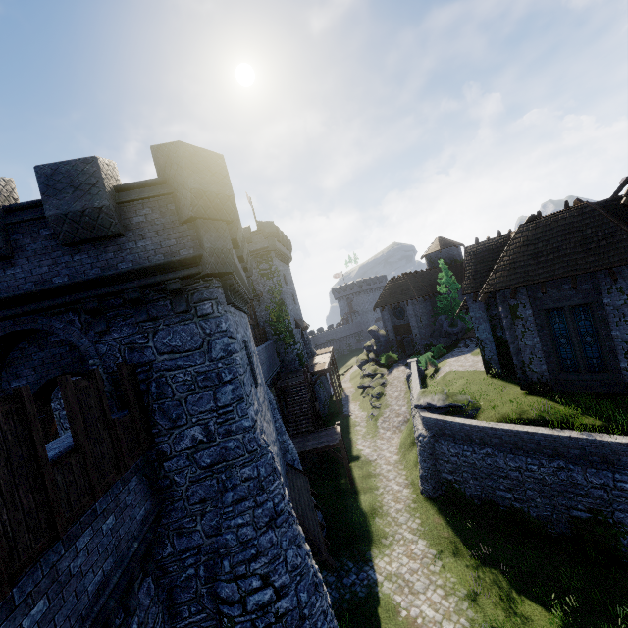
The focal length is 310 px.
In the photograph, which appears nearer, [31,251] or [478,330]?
[31,251]

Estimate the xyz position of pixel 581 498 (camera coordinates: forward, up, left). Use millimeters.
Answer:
(12016, -7078, -10232)

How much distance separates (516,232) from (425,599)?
18.1 m

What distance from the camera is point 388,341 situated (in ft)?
143

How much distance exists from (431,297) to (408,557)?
30397 mm

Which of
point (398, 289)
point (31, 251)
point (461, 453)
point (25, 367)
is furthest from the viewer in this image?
point (398, 289)

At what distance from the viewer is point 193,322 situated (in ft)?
27.6

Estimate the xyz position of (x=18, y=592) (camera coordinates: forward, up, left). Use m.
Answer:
(3.91, -3.47, 3.69)

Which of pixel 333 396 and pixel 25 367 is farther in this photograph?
pixel 333 396

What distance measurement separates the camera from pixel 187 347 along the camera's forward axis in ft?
27.4

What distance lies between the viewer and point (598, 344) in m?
14.9

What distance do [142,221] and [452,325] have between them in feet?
116

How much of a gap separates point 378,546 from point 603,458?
10658 mm

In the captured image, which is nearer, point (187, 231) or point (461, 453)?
point (187, 231)

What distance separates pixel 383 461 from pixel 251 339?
46.8ft

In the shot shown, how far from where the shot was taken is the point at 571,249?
1505 cm

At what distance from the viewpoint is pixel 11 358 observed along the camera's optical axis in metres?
8.66

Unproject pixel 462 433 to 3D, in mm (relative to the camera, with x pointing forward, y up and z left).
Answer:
(16109, -6117, -7627)

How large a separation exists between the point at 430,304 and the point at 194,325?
37.1 m

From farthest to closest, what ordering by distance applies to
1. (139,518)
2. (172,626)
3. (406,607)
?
(406,607)
(172,626)
(139,518)

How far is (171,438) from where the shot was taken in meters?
8.21

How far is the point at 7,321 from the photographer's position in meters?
7.71

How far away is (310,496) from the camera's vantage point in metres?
14.5
